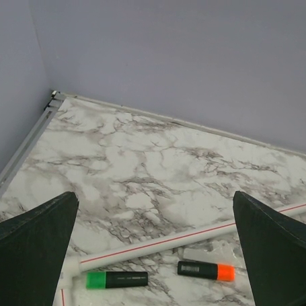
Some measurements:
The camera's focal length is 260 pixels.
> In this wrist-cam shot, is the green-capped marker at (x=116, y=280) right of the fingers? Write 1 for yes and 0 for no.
0
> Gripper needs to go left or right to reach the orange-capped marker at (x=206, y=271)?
Right.
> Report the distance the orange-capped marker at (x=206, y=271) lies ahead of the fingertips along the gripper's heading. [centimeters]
Roughly 7.7 centimeters.
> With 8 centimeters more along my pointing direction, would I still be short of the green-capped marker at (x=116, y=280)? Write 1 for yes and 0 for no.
0
